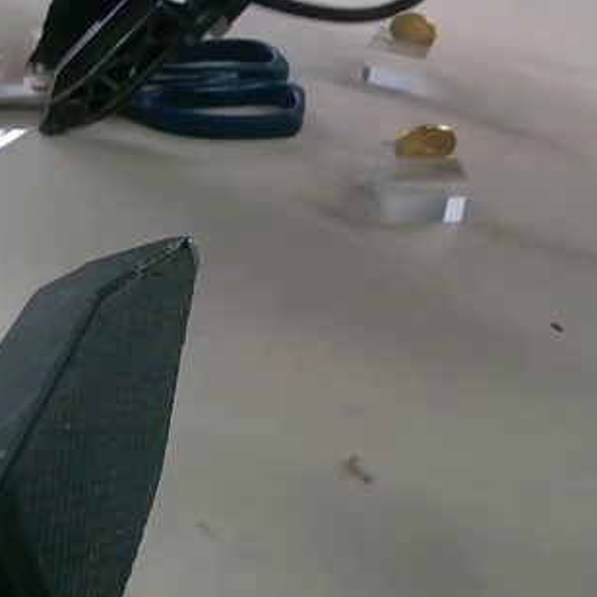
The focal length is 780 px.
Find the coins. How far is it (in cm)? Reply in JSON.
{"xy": [425, 140], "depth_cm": 28.0}
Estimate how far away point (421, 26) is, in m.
0.368
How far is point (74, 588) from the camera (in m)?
0.065
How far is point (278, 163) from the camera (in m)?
0.297
